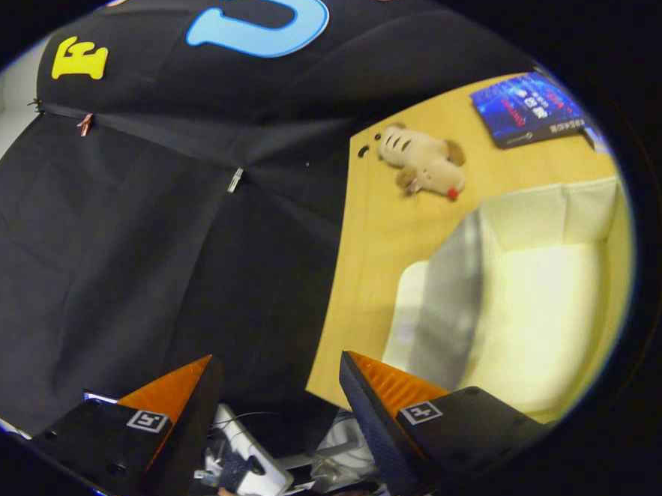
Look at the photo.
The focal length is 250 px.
Prompt: Along the viewing direction, how far away is the wooden table at x=385, y=227?
(A) 24 centimeters
(B) 55 centimeters
(C) 36 centimeters
(D) 16 centimeters
Response: (B)

Prompt: How far does the camera sit from the plush toy at x=423, y=167?
(A) 42 centimeters
(B) 25 centimeters
Response: (A)

Prompt: depth of pixel x=76, y=254
(A) 45 centimeters
(B) 65 centimeters
Response: (A)

Prompt: Pixel x=462, y=225 — depth?
(A) 75 centimeters
(B) 43 centimeters
(C) 132 centimeters
(D) 25 centimeters
Response: (D)

Prompt: What's the distance from my viewpoint to pixel x=443, y=228?
(A) 62 centimeters
(B) 90 centimeters
(C) 29 centimeters
(D) 42 centimeters
Response: (D)

Prompt: How far is pixel x=142, y=323 from where the picture was taken?
(A) 56 centimeters
(B) 30 centimeters
Response: (A)

Prompt: Quick one: depth of pixel x=116, y=386?
(A) 28 centimeters
(B) 44 centimeters
Response: (B)

Prompt: is pixel x=117, y=351 behind pixel x=130, y=172 depth-wise
(A) No
(B) Yes
Response: (A)

